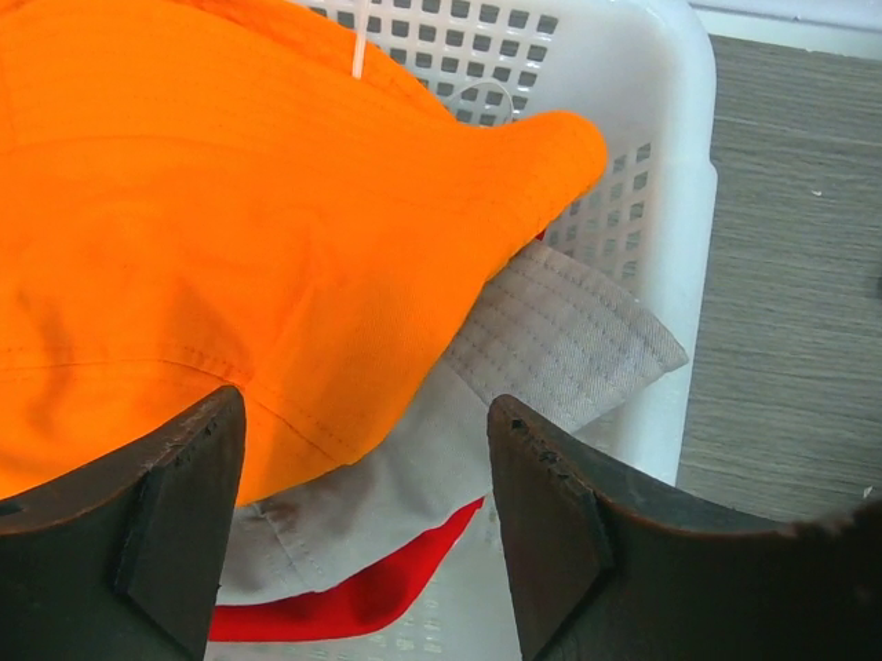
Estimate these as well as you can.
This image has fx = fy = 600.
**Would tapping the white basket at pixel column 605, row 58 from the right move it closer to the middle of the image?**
yes

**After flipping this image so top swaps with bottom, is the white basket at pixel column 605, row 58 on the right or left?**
right

